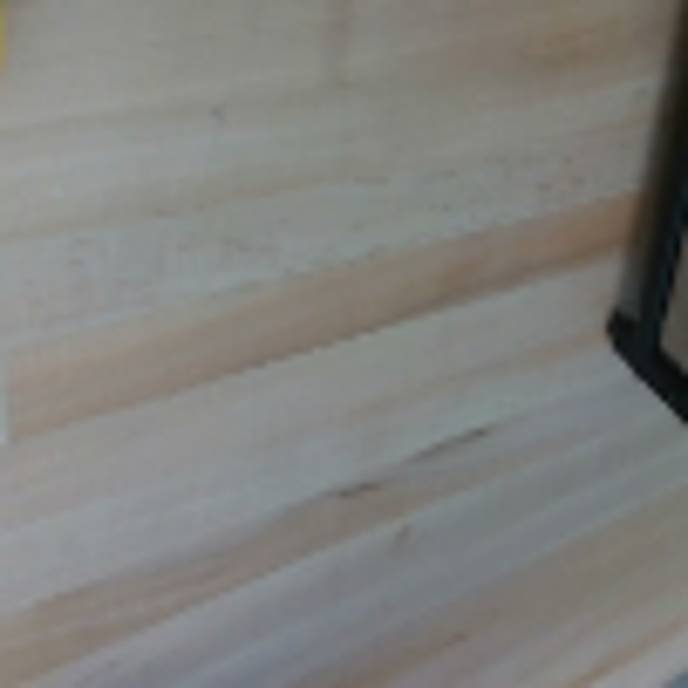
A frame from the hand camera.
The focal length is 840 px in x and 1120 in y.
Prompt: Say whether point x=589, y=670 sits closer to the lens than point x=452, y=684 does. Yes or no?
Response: No.

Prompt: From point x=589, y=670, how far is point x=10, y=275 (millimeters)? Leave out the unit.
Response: 619

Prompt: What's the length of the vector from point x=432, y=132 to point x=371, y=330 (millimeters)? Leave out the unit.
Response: 93

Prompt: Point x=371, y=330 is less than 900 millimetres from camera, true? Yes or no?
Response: Yes.

